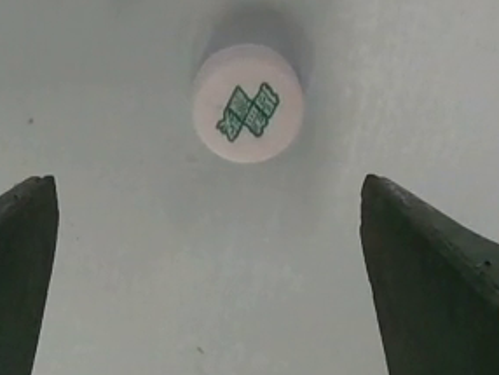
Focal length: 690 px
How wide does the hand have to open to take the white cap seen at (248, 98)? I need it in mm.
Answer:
Close to 28 mm.
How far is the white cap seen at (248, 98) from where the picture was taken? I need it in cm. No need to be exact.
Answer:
It's about 18 cm away.
